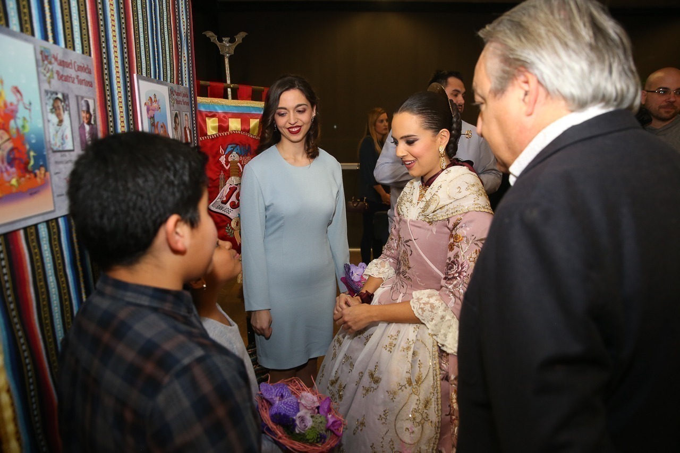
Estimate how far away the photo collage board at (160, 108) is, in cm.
158.6
